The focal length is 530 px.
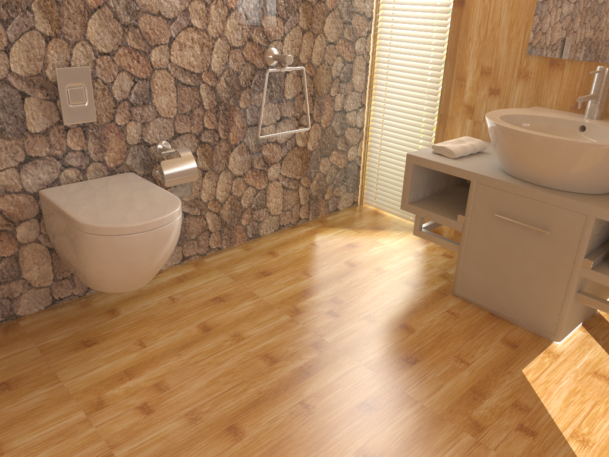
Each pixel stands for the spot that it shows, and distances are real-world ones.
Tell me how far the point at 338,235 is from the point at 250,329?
0.98 metres

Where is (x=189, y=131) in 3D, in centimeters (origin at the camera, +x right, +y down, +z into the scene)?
(-50, -42, 228)

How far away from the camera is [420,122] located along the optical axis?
9.34 feet

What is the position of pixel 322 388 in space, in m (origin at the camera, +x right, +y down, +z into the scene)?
(0.06, 0.53, 1.76)

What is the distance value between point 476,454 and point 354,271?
3.67 ft

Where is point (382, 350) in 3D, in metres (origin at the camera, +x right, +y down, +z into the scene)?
(0.29, 0.45, 1.96)

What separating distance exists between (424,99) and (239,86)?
0.99 m

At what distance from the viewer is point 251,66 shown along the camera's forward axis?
2.40m

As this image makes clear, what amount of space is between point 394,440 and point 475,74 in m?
1.76

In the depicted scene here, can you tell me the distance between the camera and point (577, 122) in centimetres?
212

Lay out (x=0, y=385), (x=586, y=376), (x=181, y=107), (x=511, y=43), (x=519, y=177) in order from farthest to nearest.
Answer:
(x=511, y=43), (x=181, y=107), (x=519, y=177), (x=586, y=376), (x=0, y=385)

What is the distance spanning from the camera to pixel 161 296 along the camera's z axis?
2.25m

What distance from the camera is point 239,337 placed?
2.00m

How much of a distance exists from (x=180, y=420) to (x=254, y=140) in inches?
54.5

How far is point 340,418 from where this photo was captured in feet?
5.37

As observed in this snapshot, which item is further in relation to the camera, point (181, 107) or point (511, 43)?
point (511, 43)

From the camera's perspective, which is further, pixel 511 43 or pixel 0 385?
pixel 511 43

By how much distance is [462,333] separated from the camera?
2.08 metres

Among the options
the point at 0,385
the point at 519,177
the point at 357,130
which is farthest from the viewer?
the point at 357,130

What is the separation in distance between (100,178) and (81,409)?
879 millimetres

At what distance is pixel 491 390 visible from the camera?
5.84 ft

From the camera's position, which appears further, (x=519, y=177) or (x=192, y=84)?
(x=192, y=84)

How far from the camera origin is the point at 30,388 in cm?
171
